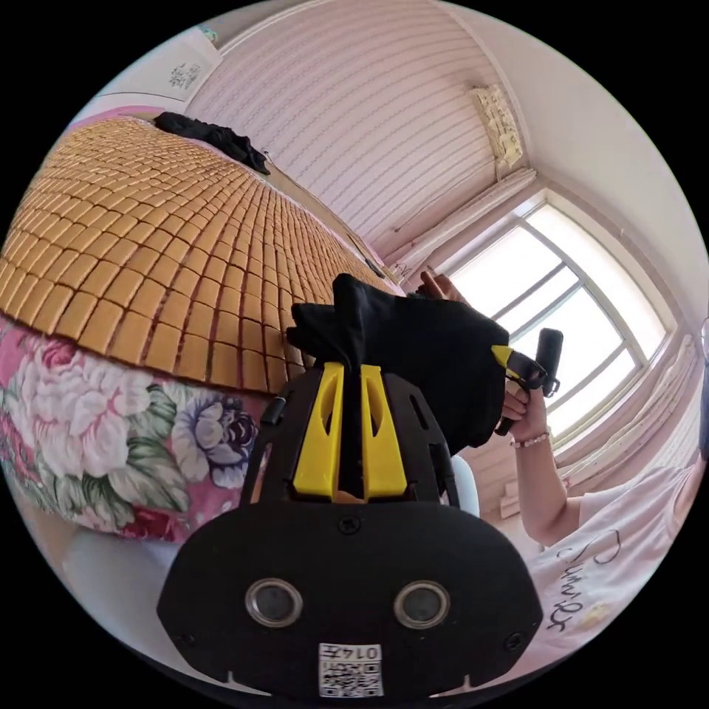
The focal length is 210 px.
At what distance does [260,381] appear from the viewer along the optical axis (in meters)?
0.18

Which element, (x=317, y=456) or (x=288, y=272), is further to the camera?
(x=288, y=272)

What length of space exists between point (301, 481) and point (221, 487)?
4.35 inches

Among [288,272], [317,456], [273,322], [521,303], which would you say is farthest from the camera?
[521,303]

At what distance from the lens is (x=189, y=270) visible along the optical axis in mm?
173

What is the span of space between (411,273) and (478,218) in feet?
3.97

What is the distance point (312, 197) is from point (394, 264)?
1.33m

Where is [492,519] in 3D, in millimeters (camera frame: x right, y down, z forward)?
(1220, 1407, 1303)

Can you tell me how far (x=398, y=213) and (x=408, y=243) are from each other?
0.45m

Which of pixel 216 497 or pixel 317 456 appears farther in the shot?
pixel 216 497

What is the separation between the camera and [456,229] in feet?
7.01

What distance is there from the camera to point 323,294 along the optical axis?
42.7 cm

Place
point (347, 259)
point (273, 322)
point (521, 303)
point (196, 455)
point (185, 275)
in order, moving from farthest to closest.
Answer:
point (521, 303) → point (347, 259) → point (273, 322) → point (185, 275) → point (196, 455)

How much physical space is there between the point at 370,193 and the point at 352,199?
20.6cm

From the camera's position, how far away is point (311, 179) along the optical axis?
1.55 meters

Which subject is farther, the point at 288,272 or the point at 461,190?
the point at 461,190

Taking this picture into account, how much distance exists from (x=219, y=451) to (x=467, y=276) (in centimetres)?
295.1

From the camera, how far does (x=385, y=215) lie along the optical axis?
209.9 cm

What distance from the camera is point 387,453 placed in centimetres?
7.1

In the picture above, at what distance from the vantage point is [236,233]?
0.952 ft

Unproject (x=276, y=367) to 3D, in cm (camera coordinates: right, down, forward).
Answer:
(-8.4, 0.5, 21.1)

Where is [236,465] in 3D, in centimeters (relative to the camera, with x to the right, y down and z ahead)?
(-9.1, 7.9, 13.2)

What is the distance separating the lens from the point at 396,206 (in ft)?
6.62
